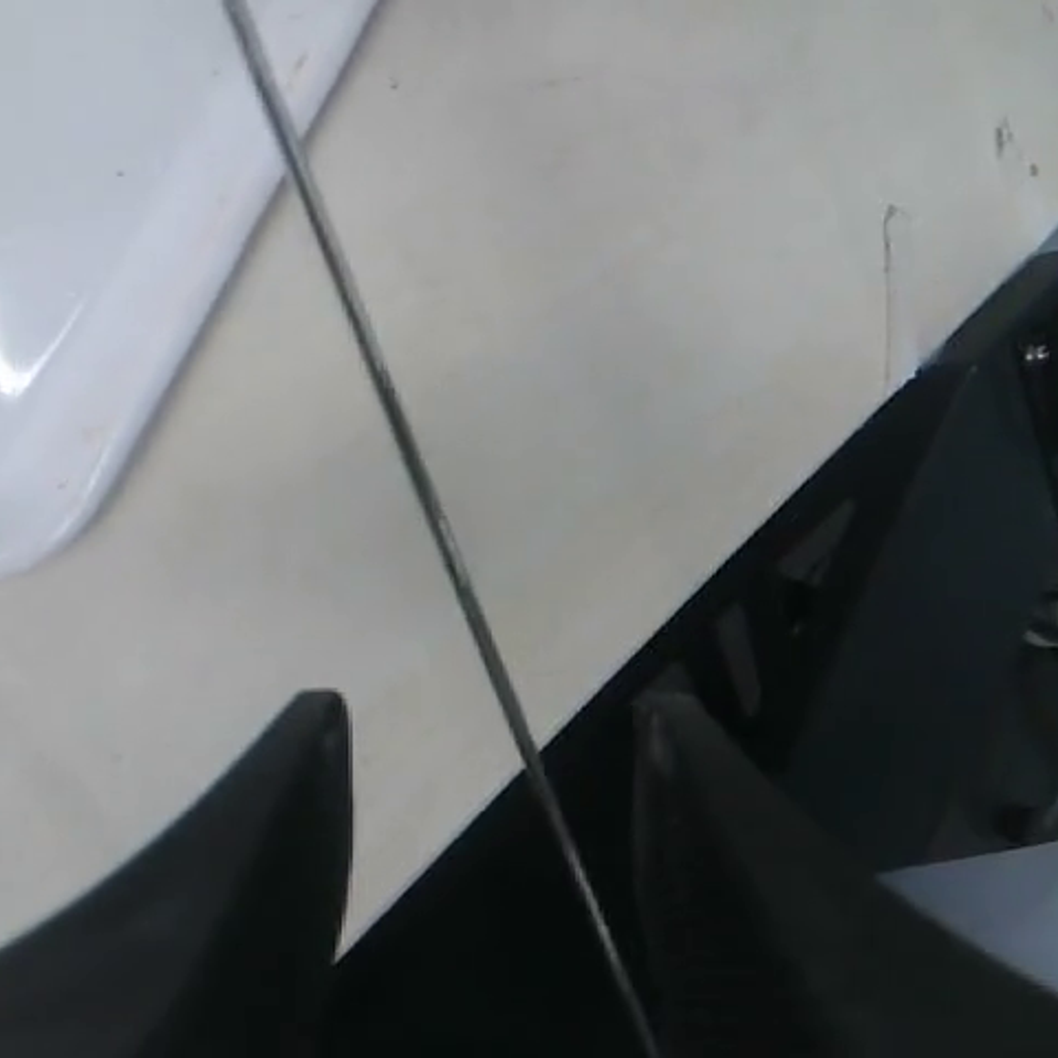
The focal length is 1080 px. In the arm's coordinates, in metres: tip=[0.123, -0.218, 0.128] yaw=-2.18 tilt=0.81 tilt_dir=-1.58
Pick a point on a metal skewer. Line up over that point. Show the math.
Metal skewer: at (250, 38)
Where the gripper would land: (82, 671)
Error right in the picture ≈ 0.035 m
Error up in the picture ≈ 0.137 m
Picture right, in the arm's axes = (cos(yaw), sin(yaw)) = (cos(-2.18), sin(-2.18)) = (-0.572, -0.820)
Picture up, in the arm's axes = (-sin(yaw), cos(yaw)) = (0.820, -0.572)
Move = error right × picture right + error up × picture up = 0.035 × (-0.572, -0.820) + 0.137 × (0.820, -0.572) = (0.092, -0.107) m
Target = tip + move = (0.123, -0.218) + (0.092, -0.107) = (0.215, -0.325) m
Length of the move = √(0.092² + (-0.107)²) = 0.141 m
Lined up before the move (within 0.02 m)? 0.141 ≥ 0.02, so no
